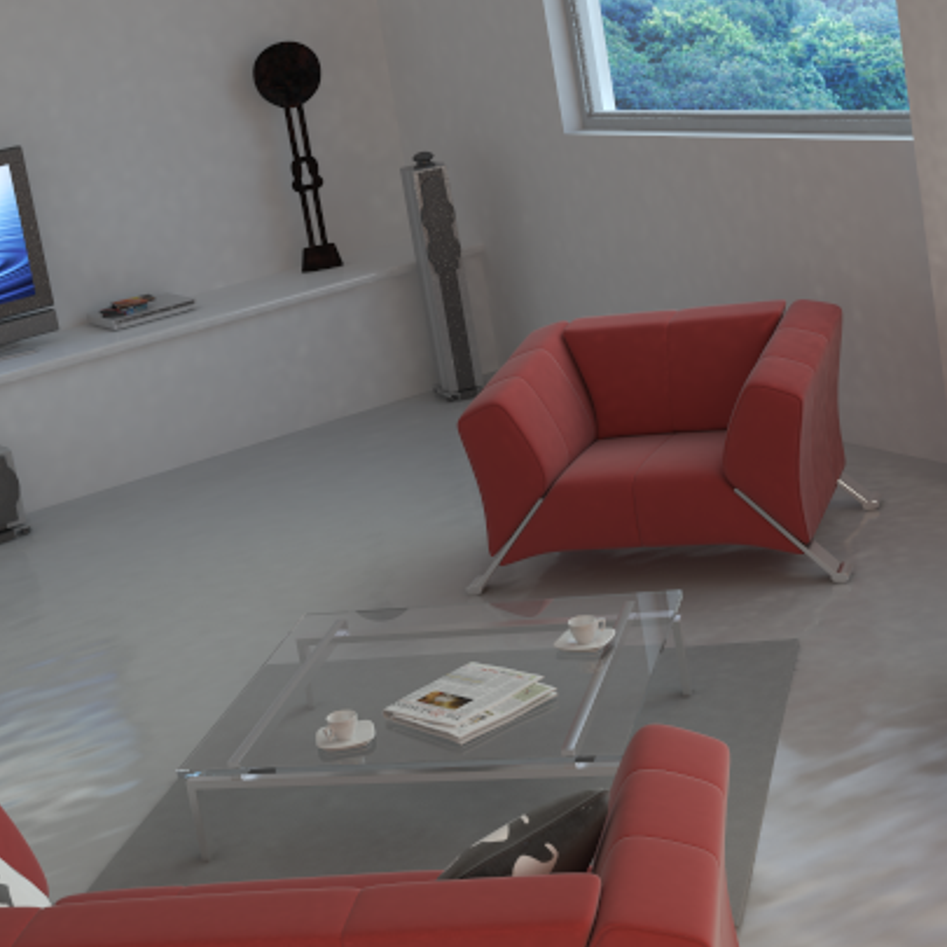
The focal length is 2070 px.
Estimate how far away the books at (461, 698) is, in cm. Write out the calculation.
Edges: (386, 714), (556, 692)
Real size ≈ 44.5 cm
Size in pixels = √((556 - 386)² + (714 - 692)²) = 171 px
Distance from the camera = focal length · real size / size in pixels = 2070 · 44.5 / 171 = 538.7 cm
